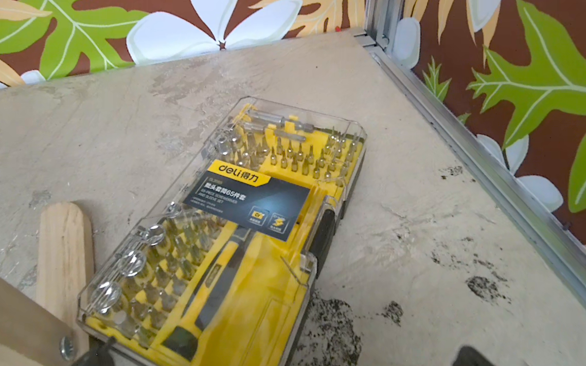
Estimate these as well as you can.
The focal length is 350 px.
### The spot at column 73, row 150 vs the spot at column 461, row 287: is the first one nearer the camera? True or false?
false

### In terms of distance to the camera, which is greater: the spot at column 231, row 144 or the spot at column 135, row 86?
the spot at column 135, row 86

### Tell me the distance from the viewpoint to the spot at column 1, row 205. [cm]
26.5 centimeters

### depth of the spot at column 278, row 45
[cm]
42.5 centimeters

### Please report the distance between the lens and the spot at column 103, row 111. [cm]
34.3 centimeters

